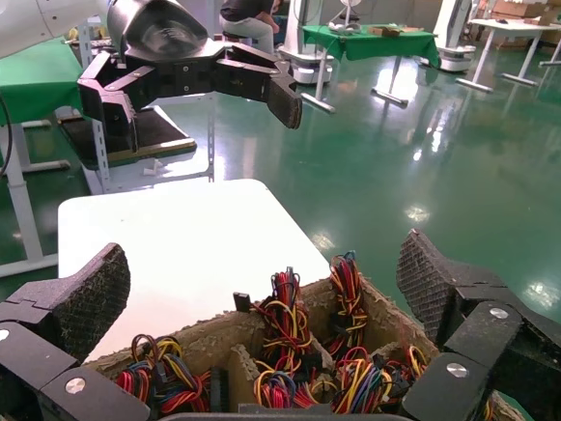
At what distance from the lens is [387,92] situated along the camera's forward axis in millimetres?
3991

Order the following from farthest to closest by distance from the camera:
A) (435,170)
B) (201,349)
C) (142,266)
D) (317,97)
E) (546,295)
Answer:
1. (317,97)
2. (435,170)
3. (546,295)
4. (142,266)
5. (201,349)

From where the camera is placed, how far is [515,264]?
6.739ft

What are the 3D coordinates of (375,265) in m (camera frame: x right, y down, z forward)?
(0.423, 0.249, 1.970)

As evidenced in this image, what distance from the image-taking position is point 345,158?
2822 mm

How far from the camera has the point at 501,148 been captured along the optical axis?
3.110 meters

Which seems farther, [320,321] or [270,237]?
[270,237]

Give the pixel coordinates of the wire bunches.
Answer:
[285,307]

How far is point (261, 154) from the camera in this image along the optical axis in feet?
9.294

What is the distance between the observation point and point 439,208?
2.402 meters

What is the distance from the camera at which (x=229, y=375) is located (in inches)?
17.34

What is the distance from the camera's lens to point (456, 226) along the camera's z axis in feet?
7.455

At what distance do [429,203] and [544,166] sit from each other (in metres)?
1.027

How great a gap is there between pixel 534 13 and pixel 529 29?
60.3 cm

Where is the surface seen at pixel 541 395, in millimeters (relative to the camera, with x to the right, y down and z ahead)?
(57, 41, 98)

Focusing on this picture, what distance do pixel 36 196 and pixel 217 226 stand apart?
1.549 metres

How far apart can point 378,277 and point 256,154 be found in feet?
4.175
